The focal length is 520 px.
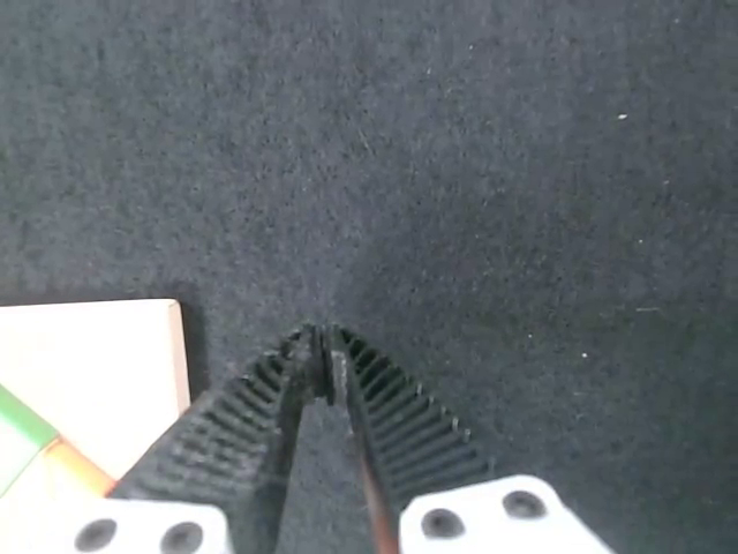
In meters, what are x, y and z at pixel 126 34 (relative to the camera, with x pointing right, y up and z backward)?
(-0.060, 0.060, -0.133)

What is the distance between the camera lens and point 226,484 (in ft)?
0.267

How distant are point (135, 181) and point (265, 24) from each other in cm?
5.3

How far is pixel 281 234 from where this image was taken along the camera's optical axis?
5.45 inches

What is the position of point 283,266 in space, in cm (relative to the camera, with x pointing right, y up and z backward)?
(-2.1, 0.1, -13.9)

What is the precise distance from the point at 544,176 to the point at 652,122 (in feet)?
0.094

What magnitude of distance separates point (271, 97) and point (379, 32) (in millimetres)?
32

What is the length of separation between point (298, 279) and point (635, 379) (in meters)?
0.094

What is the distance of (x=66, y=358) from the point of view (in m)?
0.142

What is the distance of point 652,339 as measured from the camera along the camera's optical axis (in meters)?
0.138

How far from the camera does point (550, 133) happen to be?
0.435ft

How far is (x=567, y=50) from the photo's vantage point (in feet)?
0.426

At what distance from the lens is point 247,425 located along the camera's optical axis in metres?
0.092

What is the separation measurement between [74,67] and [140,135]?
24 millimetres

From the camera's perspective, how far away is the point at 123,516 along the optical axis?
7.3 cm

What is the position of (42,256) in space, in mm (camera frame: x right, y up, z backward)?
(-86, 3, -142)

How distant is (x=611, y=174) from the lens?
133 mm
